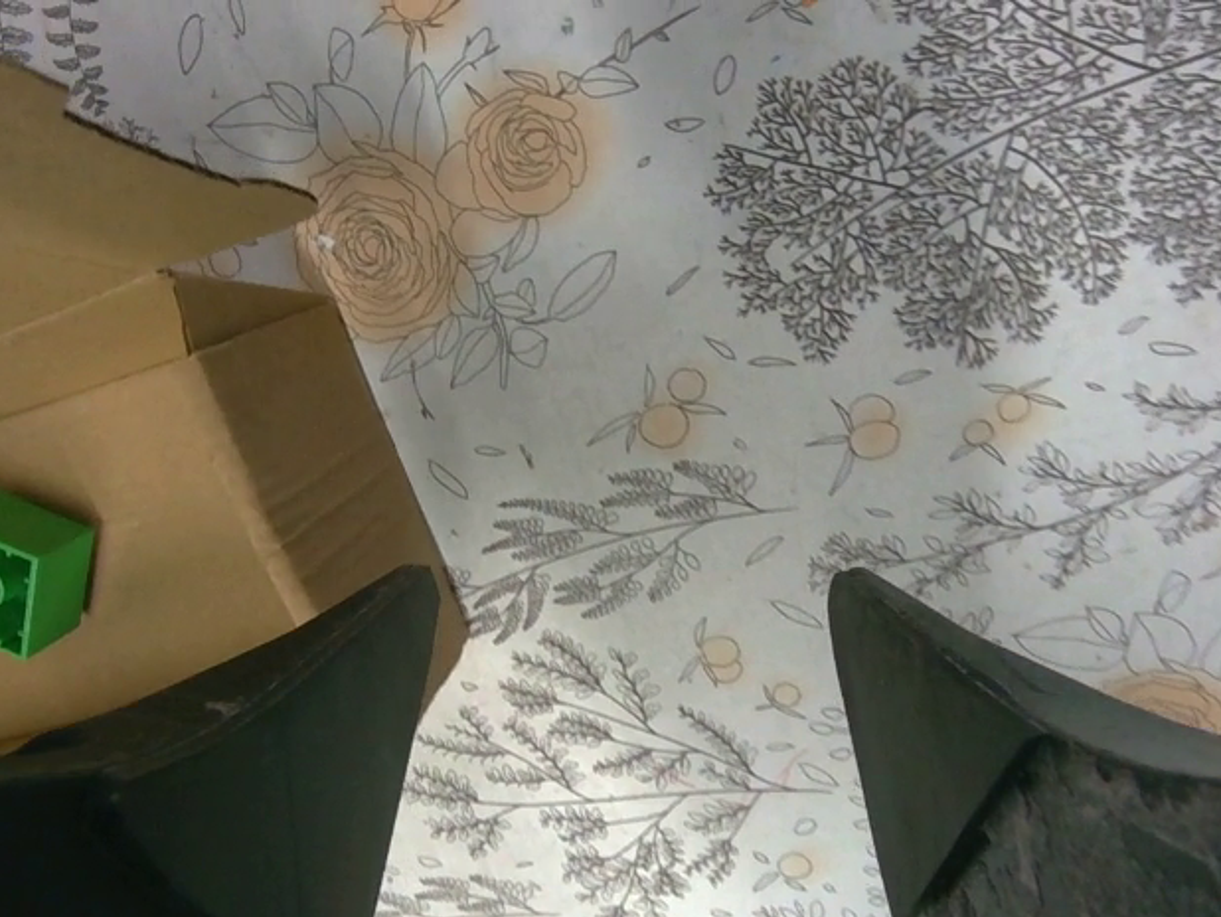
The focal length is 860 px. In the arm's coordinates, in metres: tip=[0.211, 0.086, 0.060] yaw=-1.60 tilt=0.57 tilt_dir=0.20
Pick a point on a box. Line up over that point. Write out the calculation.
Box: at (66, 376)
Spot straight below the gripper: (671, 484)
Error right in the image ≈ -0.141 m
Error up in the image ≈ 0.028 m
Image right, in the arm's axes = (cos(yaw), sin(yaw)) = (cos(-1.60), sin(-1.60)) = (-0.029, -1.000)
Image up, in the arm's axes = (-sin(yaw), cos(yaw)) = (1.000, -0.029)
Move = error right × image right + error up × image up = -0.141 × (-0.029, -1.000) + 0.028 × (1.000, -0.029) = (0.032, 0.140) m
Goal = tip + move = (0.211, 0.086) + (0.032, 0.140) = (0.243, 0.226) m
Distance to move = √(0.032² + 0.140²) = 0.144 m
Lined up already (within 0.02 m)? 0.144 ≥ 0.02, so no
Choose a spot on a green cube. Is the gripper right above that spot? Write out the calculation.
Green cube: at (2, 552)
Spot straight below the gripper: (671, 484)
Error right in the image ≈ -0.169 m
Error up in the image ≈ -0.018 m
Image right, in the arm's axes = (cos(yaw), sin(yaw)) = (cos(-1.60), sin(-1.60)) = (-0.029, -1.000)
Image up, in the arm's axes = (-sin(yaw), cos(yaw)) = (1.000, -0.029)
Move = error right × image right + error up × image up = -0.169 × (-0.029, -1.000) + (-0.018) × (1.000, -0.029) = (-0.013, 0.170) m
Goal = tip + move = (0.211, 0.086) + (-0.013, 0.170) = (0.198, 0.256) m
Distance to move = √((-0.013)² + 0.170²) = 0.170 m
Lined up (within 0.02 m)? 0.170 ≥ 0.02, so no
